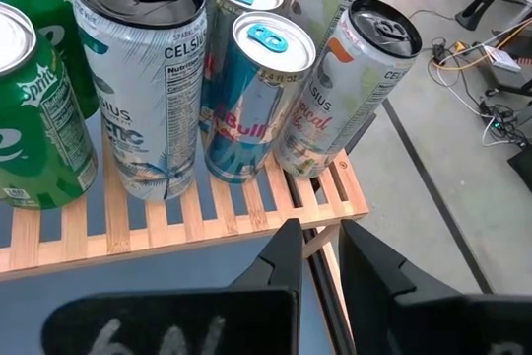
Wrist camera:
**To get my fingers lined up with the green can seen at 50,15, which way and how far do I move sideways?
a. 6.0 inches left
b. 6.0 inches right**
a. 6.0 inches left

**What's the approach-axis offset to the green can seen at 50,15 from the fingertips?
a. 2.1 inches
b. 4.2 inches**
b. 4.2 inches

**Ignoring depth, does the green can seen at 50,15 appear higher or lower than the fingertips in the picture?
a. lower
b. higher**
b. higher

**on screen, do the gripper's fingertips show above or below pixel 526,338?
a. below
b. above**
b. above

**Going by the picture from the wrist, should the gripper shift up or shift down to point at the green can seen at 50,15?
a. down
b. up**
b. up

